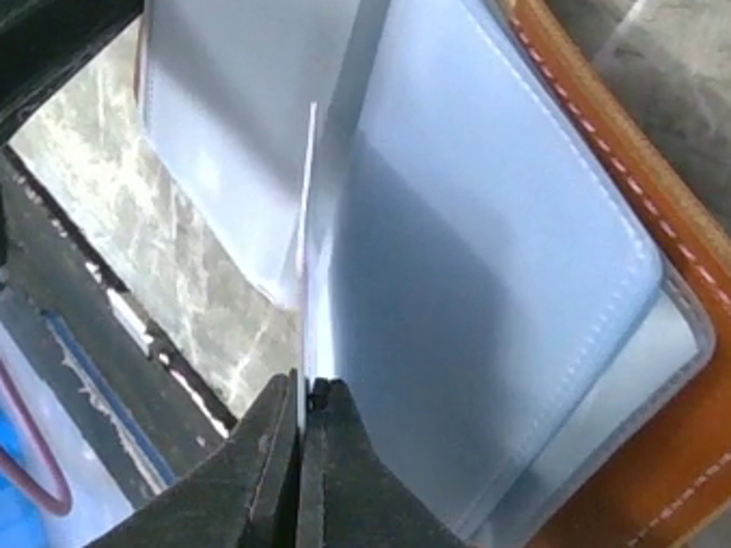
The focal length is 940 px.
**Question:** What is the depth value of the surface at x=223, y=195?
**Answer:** 19.5 cm.

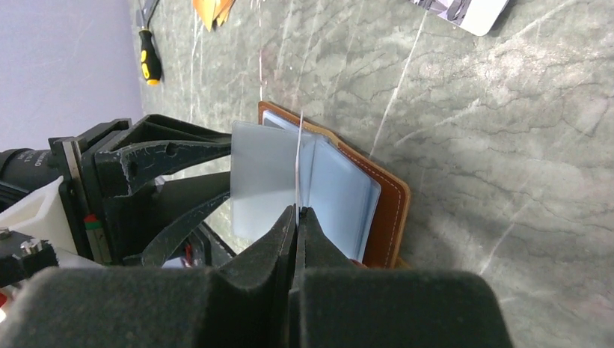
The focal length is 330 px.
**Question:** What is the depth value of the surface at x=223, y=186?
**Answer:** 23.4 cm.

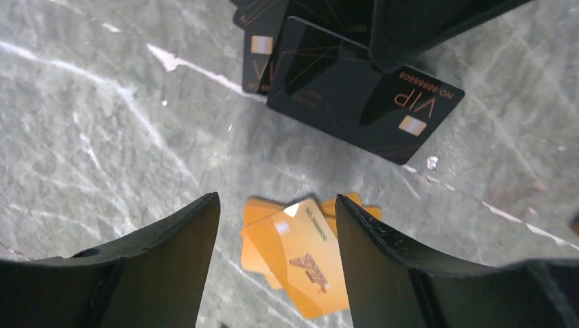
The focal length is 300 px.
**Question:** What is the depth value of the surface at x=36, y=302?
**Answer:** 4.6 cm.

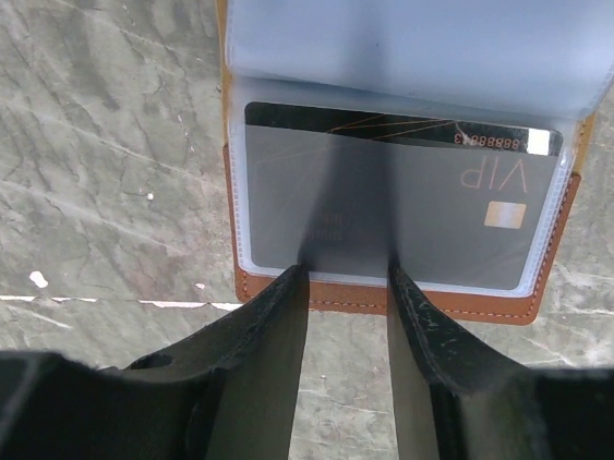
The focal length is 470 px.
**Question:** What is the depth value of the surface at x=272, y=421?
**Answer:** 9.4 cm.

